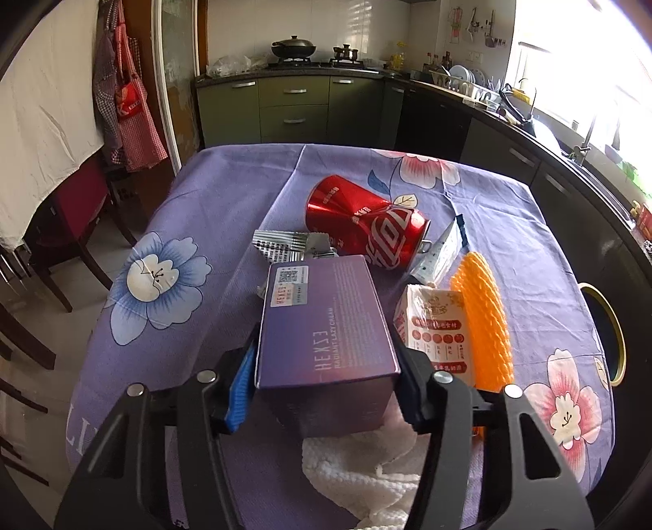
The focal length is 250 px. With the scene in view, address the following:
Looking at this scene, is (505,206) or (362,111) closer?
(505,206)

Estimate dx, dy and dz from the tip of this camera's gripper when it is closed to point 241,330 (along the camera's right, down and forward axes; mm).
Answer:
(-65, 16, 58)

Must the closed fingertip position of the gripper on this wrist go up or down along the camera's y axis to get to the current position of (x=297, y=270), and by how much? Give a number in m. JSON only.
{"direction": "up", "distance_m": 0.033}

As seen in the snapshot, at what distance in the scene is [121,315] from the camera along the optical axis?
18.0cm

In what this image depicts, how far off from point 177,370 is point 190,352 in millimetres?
20

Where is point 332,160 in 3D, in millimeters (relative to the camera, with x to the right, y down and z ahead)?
(13, -165, 365)

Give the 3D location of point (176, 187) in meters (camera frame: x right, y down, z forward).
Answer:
(-0.219, -0.118, 0.314)

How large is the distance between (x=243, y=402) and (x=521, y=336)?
0.255 m

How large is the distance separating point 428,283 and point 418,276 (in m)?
0.010

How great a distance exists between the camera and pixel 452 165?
37.2 cm

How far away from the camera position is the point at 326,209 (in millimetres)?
216

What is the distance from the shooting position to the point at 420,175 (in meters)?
0.363

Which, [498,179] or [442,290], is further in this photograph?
[498,179]

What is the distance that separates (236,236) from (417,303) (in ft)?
0.635

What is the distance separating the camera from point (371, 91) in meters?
1.410

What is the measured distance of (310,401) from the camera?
88 millimetres

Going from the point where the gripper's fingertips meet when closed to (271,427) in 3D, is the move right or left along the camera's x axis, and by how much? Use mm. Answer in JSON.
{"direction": "left", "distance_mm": 35}

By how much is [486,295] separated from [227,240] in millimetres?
247

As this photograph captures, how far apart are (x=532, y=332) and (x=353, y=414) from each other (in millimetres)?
226

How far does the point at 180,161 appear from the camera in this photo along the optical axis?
3.285 feet

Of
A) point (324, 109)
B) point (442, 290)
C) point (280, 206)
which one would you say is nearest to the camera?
point (442, 290)

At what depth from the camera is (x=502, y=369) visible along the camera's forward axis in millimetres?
117

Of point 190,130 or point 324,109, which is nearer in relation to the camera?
point 190,130

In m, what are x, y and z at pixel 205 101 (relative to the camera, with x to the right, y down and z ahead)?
(-0.752, -1.053, 1.212)

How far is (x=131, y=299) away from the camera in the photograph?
0.193 meters

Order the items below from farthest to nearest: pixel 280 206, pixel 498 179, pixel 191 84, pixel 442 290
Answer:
pixel 191 84
pixel 498 179
pixel 280 206
pixel 442 290

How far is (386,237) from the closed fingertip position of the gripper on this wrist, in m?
0.102
